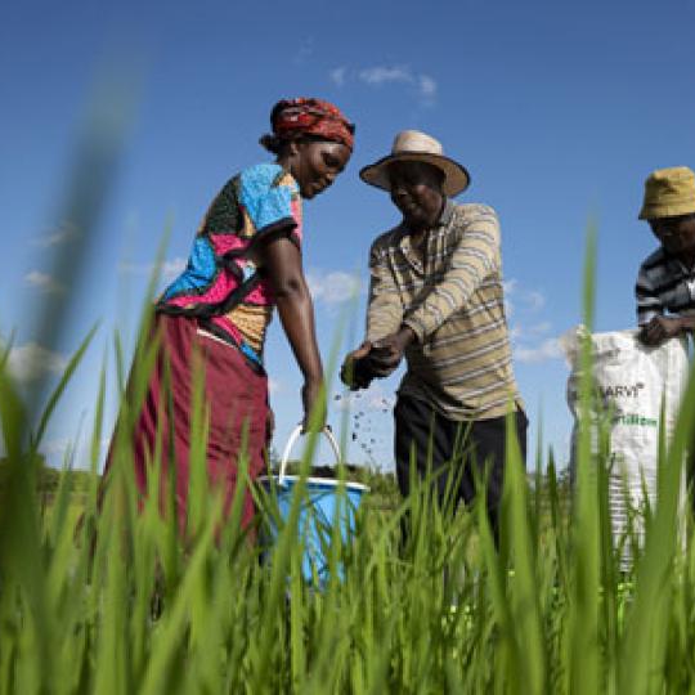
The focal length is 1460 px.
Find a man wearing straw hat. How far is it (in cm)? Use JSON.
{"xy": [439, 327], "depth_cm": 474.2}
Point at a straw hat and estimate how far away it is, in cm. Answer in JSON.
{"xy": [417, 153], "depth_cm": 473.4}
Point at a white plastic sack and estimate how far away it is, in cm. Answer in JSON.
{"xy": [628, 413], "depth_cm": 477.4}
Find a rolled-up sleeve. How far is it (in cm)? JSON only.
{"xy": [460, 274], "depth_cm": 457.4}
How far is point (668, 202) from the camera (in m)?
4.88
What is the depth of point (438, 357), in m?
4.80
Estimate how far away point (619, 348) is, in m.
4.82
